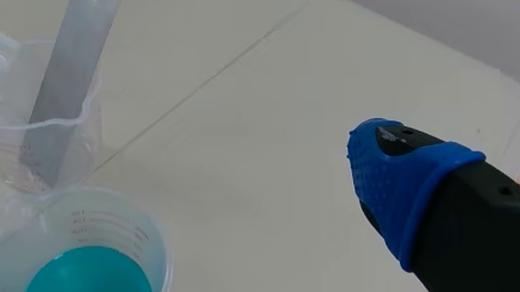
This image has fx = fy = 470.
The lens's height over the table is 12 inches.
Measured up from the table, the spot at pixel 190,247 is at 0 inches.
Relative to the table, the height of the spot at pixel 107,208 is 3 inches.
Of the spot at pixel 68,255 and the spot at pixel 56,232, the spot at pixel 56,232 is higher.
